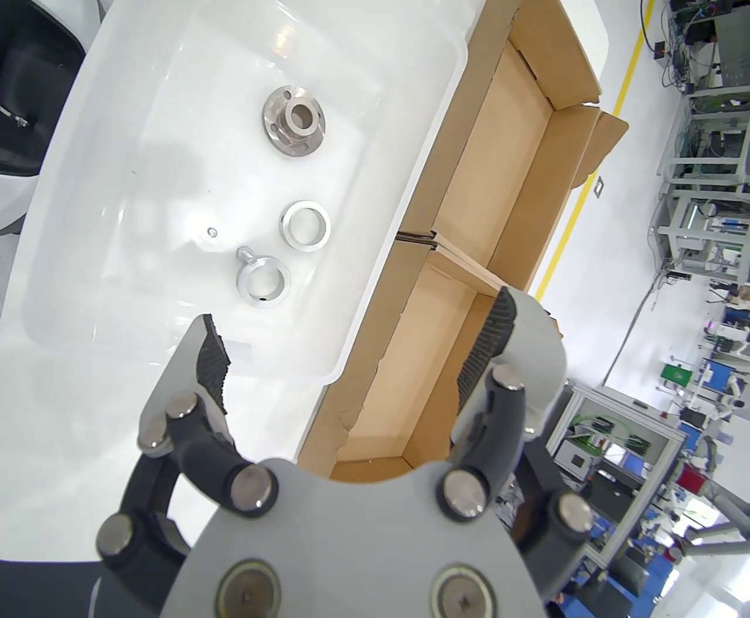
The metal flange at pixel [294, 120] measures 0.052 m across.
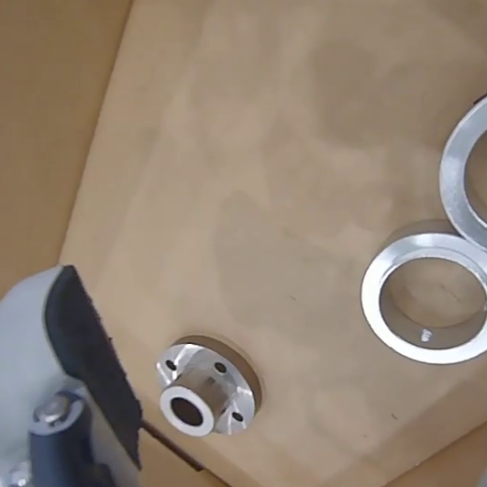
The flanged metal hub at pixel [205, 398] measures 0.045 m across.
